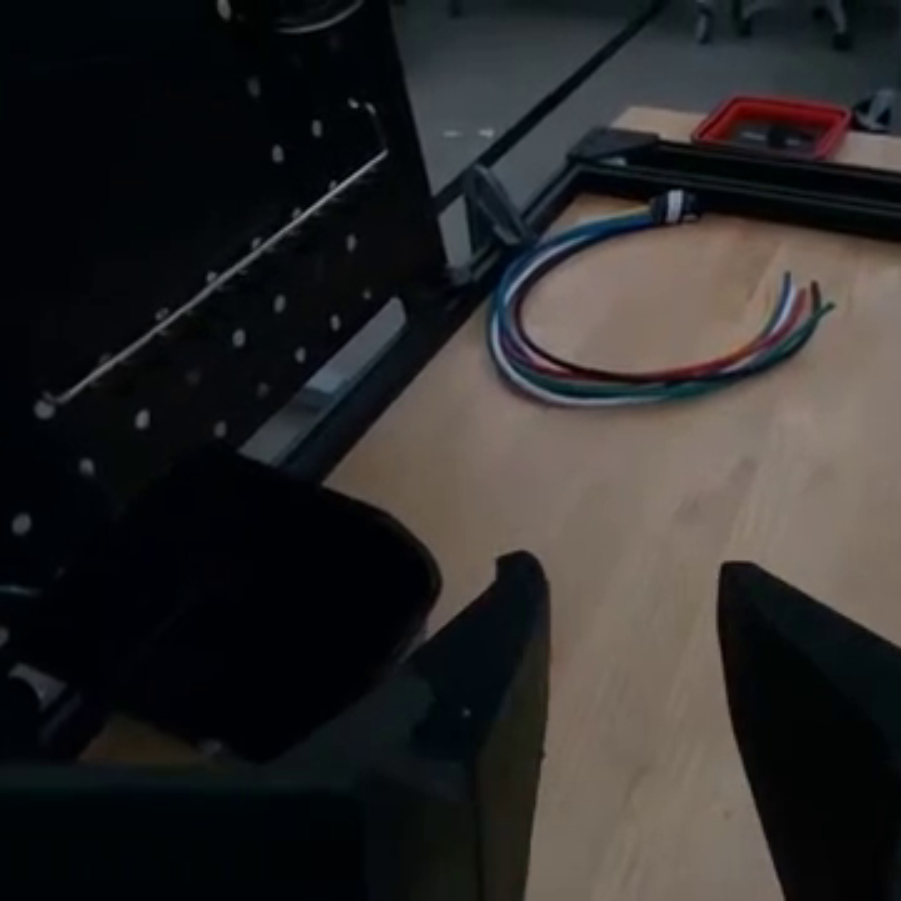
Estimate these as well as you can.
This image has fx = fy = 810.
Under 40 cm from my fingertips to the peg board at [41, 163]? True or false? True
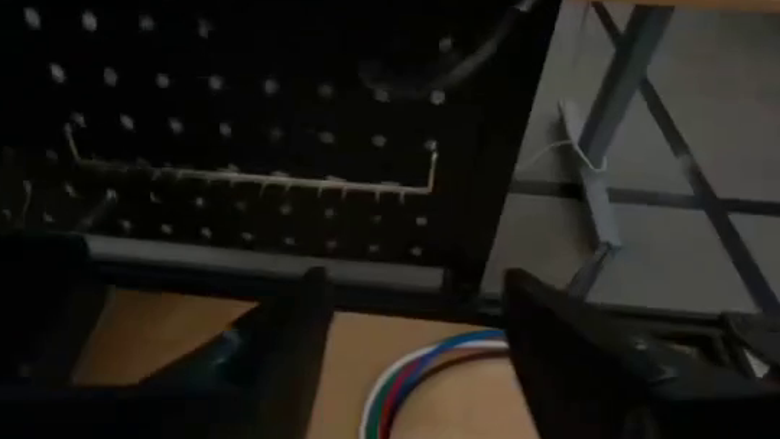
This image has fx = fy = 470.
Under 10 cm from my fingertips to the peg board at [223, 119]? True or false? False
